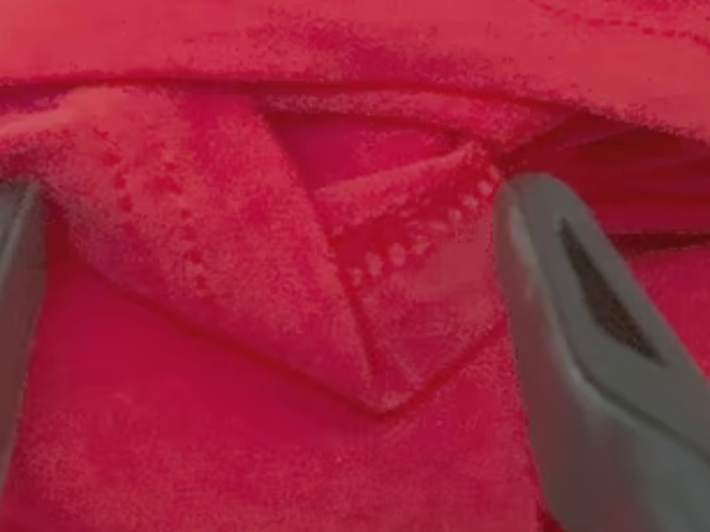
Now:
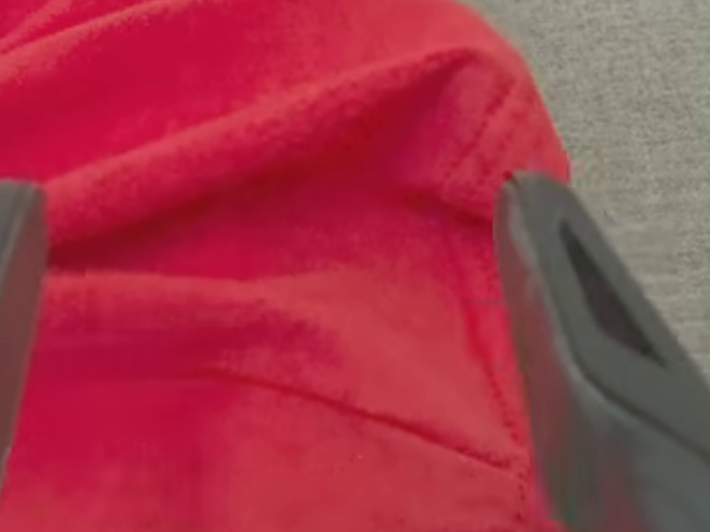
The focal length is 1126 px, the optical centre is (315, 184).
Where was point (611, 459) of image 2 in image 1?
on the gripper
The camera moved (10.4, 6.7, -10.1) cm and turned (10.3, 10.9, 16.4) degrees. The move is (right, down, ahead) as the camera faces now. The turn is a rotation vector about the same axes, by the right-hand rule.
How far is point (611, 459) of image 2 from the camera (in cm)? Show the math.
Match in image 1: it moves with the camera, so can't triangulate
Estimated depth ≈ 8.2 cm
